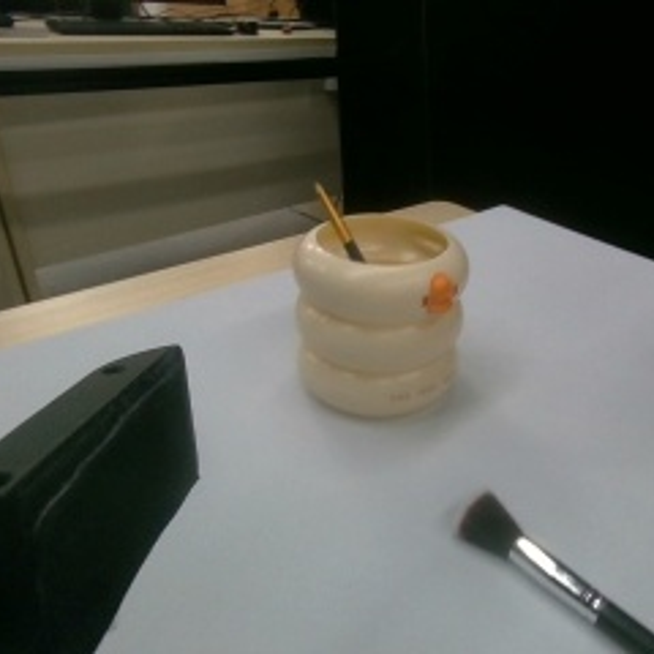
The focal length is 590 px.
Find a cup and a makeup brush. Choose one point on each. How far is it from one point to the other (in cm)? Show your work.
Cup: pixel (380, 306), depth ~ 31.0 cm
Makeup brush: pixel (489, 527), depth ~ 27.2 cm
Gap across the image ~ 11.6 cm
Depth gap = 31.0 - 27.2 = 3.8 cm
Straight-line distance = sqrt(gap across the image**2 + depth gap**2) = sqrt(11.6**2 + 3.8**2) = 12.2 cm
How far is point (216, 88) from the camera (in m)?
1.54
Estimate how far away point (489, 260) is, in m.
0.57
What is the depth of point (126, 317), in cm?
43.4
